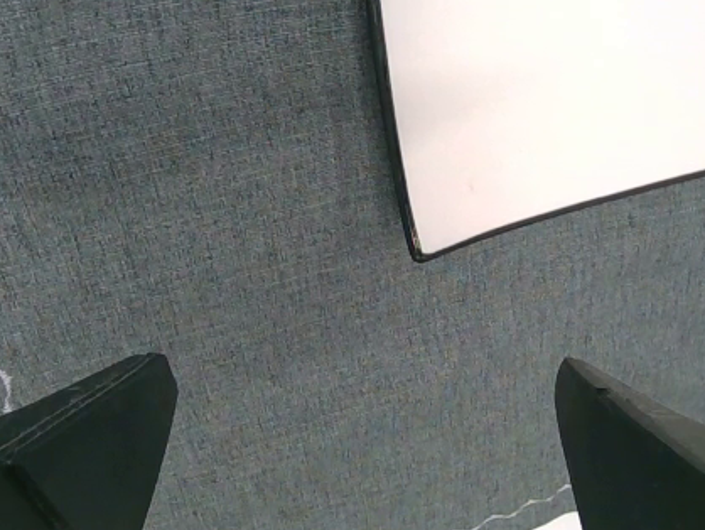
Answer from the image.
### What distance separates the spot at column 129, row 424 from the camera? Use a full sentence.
The distance from the camera to the spot at column 129, row 424 is 0.128 metres.

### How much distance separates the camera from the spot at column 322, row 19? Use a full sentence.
Along the camera's viewing axis, the spot at column 322, row 19 is 0.213 metres out.

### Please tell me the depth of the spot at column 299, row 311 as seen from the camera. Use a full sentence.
From where the picture was taken, the spot at column 299, row 311 is about 0.249 metres away.

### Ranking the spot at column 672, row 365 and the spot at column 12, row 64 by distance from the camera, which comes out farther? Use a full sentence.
Between the spot at column 672, row 365 and the spot at column 12, row 64, the more distant from the lens is the spot at column 672, row 365.

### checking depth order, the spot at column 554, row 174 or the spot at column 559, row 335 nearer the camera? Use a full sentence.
Out of the spot at column 554, row 174 and the spot at column 559, row 335, closest to the camera is the spot at column 554, row 174.

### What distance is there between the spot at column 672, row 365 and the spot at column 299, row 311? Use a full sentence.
A string stretched from the spot at column 672, row 365 to the spot at column 299, row 311 would measure 0.213 metres.

